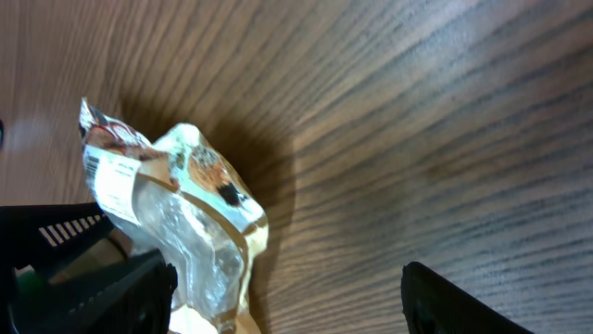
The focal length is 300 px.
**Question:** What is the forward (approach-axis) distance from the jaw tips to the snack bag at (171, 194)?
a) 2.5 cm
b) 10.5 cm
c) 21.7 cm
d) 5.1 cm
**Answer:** d

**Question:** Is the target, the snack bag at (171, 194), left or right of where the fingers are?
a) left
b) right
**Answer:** a

